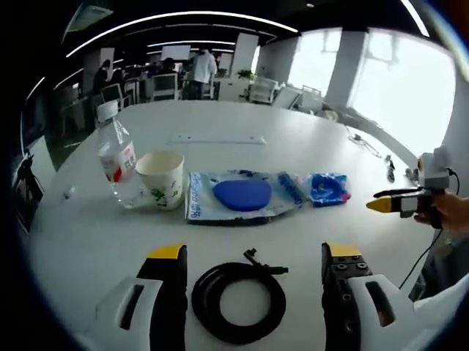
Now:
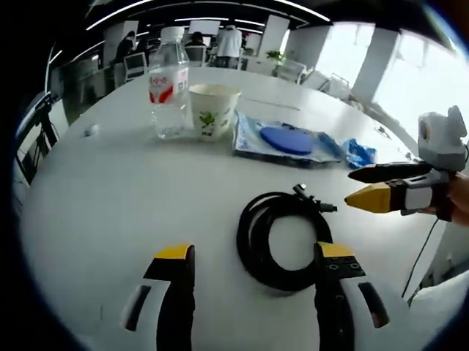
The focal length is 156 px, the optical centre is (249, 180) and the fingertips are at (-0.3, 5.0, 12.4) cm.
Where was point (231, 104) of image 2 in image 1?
[176, 177]
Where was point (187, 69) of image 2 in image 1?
[128, 145]
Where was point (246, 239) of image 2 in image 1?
[201, 306]
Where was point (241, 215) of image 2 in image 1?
[193, 288]
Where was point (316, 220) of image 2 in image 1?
[267, 282]
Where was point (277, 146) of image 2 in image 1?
[230, 206]
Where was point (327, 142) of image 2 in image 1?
[287, 185]
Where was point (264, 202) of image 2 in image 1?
[215, 273]
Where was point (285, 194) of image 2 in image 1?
[235, 263]
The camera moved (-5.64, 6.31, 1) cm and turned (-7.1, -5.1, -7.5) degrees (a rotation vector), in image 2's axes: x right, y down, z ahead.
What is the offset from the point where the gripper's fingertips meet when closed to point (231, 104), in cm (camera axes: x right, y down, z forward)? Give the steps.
Same point in image 1: (176, 177)
Lens distortion: too large to triangulate
Depth ≈ 19.8 cm
Right of the camera ≈ -2.4 cm
Down from the camera ≈ -10.6 cm
From the fingertips = (right, down, depth) − fingertips = (-2.4, -10.6, 19.8) − (-0.3, 5.0, 12.4) = (-2.1, -15.6, 7.4) cm
Between the fingers? no
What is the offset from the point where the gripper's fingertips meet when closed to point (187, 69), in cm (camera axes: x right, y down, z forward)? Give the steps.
Same point in image 1: (128, 145)
Lens distortion: too large to triangulate
Depth ≈ 16.5 cm
Right of the camera ≈ -8.8 cm
Down from the camera ≈ -15.7 cm
From the fingertips = (right, down, depth) − fingertips = (-8.8, -15.7, 16.5) − (-0.3, 5.0, 12.4) = (-8.5, -20.7, 4.1) cm
Between the fingers? no
